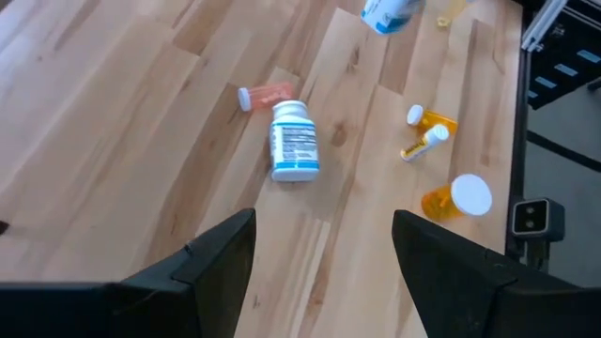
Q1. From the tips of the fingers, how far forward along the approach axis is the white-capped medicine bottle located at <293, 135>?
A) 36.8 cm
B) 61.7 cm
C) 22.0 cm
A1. C

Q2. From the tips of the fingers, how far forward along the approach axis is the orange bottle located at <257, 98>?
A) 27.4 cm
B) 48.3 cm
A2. A

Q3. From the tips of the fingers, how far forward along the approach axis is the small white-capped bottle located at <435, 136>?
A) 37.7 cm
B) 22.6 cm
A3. B

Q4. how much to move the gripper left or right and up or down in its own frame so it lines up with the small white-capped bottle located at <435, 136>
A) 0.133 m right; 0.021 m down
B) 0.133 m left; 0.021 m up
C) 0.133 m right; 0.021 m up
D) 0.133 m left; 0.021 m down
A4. A

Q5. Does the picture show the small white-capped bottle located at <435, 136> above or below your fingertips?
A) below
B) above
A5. B

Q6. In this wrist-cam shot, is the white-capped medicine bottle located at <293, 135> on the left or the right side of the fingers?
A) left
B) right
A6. A

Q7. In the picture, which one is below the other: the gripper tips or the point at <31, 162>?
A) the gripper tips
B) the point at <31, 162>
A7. A

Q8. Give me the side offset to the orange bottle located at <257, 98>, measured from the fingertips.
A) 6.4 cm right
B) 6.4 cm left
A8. B

